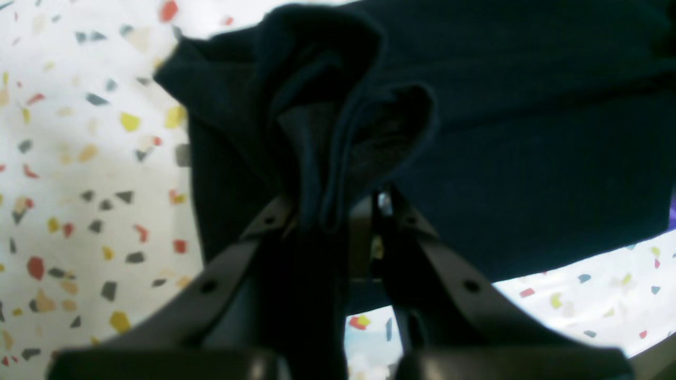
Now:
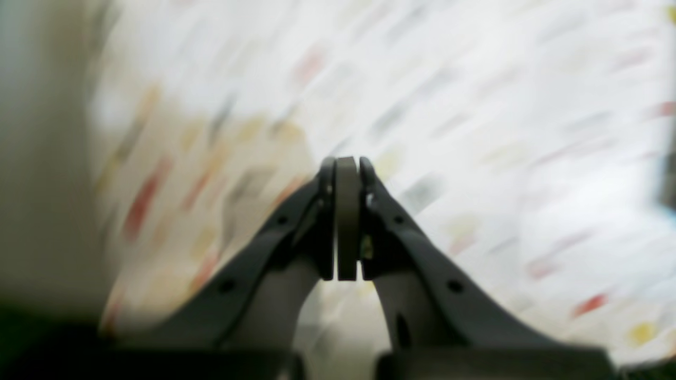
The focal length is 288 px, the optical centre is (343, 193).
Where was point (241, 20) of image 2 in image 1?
out of view
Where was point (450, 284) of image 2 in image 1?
on the gripper
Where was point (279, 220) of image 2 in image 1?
on the gripper
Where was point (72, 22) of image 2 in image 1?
out of view
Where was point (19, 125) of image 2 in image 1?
out of view
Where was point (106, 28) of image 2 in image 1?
out of view
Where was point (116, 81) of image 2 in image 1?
out of view
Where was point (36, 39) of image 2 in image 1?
out of view
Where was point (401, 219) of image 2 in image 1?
on the gripper
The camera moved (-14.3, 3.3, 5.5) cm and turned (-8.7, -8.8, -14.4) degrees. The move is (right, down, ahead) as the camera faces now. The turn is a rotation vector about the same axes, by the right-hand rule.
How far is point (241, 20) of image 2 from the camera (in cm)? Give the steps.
Same point in image 1: out of view, so can't triangulate
Estimated depth ≈ 13.9 cm
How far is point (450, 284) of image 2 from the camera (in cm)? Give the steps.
Same point in image 1: it moves with the camera, so can't triangulate
Estimated depth ≈ 6.6 cm
